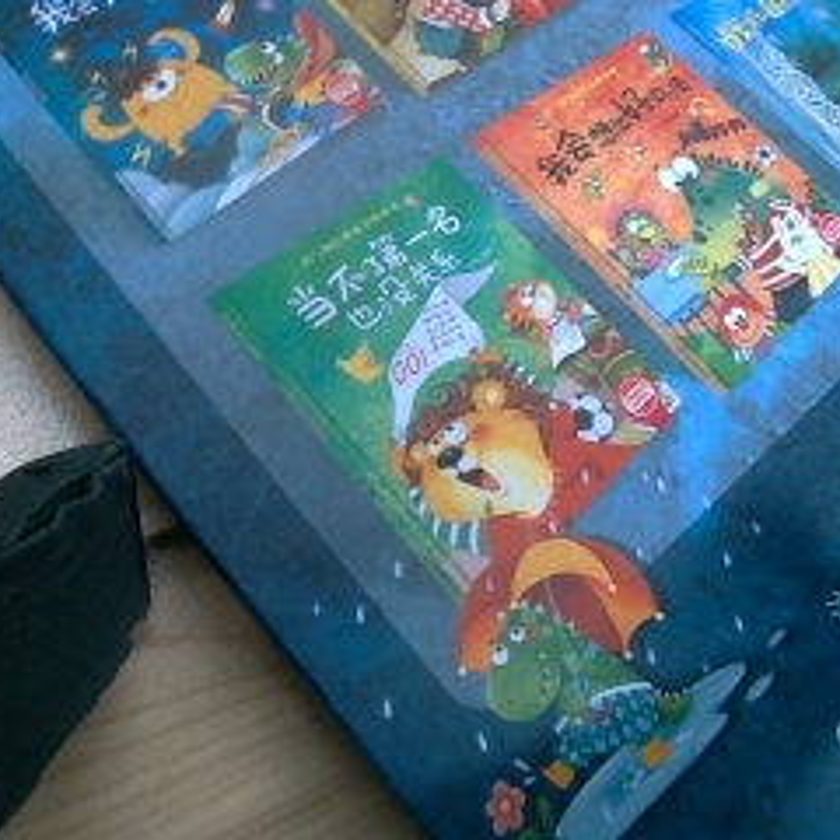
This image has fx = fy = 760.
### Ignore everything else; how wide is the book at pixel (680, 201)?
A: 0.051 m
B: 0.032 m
A

